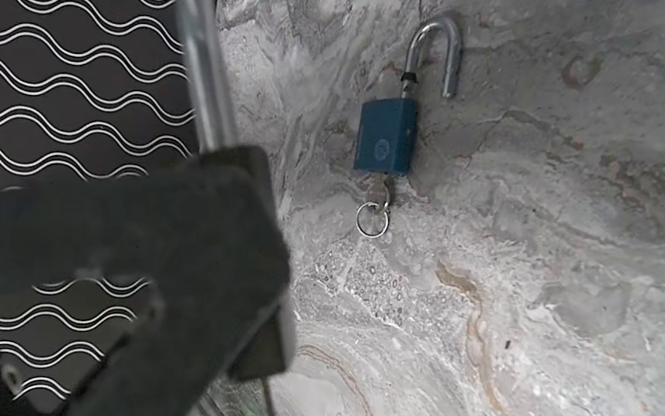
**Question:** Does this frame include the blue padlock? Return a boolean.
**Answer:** True

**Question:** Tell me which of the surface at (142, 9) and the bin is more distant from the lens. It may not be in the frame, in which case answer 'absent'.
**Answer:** absent

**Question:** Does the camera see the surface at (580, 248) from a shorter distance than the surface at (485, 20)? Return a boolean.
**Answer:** True

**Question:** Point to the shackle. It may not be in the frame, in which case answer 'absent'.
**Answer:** (203, 56)

